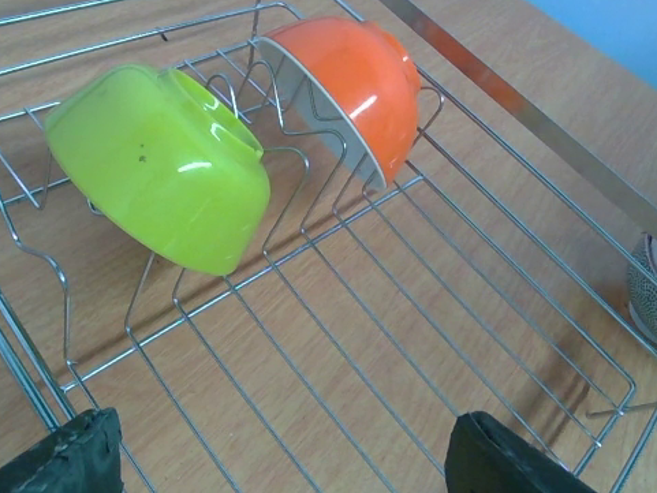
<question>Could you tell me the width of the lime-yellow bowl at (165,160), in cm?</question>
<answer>about 9.8 cm</answer>
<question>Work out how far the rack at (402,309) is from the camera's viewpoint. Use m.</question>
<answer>about 0.348 m</answer>
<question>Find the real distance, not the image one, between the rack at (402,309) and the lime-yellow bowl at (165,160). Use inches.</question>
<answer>about 7.8 in</answer>
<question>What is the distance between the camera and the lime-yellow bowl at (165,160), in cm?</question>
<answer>about 21.4 cm</answer>
